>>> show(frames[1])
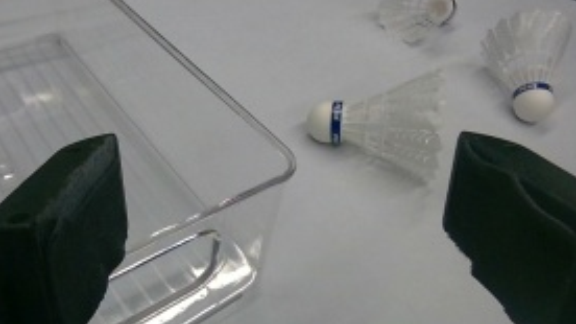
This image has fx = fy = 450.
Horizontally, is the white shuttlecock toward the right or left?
right
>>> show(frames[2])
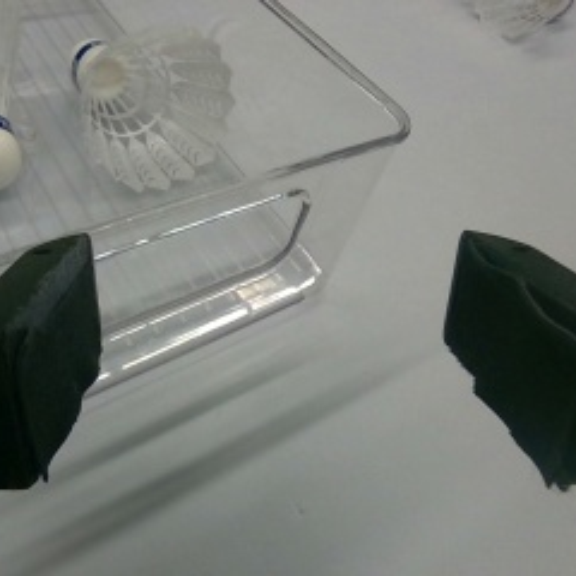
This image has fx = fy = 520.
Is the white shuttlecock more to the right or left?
left
